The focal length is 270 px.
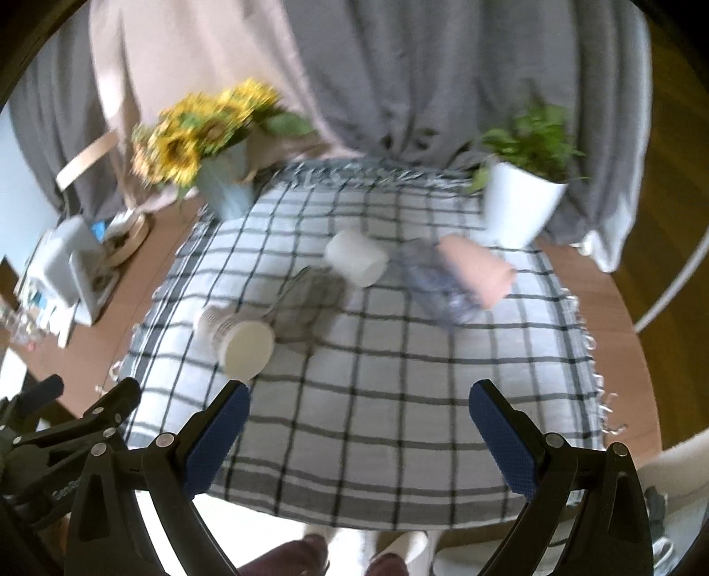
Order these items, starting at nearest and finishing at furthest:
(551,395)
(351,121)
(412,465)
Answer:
1. (412,465)
2. (551,395)
3. (351,121)

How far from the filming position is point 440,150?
46.3 centimetres

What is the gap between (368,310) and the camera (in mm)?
361

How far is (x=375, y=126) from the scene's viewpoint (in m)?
0.457

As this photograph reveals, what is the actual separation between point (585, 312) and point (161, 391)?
67.2cm

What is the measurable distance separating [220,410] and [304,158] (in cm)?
59.6

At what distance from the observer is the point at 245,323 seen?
10.88 inches

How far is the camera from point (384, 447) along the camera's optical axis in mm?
256

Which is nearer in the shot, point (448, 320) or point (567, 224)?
point (448, 320)

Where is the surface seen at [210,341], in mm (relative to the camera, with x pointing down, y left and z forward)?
(42, 167, 275)

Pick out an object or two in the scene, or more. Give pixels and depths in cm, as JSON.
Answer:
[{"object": "grey-and-white checked woven cloth", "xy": [376, 398], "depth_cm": 28.9}]

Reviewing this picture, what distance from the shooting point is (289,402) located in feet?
0.946

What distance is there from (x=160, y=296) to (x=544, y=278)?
0.662 m

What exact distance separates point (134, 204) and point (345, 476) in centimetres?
82.6

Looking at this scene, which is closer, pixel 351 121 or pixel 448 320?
pixel 448 320

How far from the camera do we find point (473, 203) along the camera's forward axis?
0.510 m

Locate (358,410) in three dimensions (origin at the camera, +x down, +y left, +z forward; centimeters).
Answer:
(11.6, 0.0, 28.2)

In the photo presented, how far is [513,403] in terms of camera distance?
273 millimetres
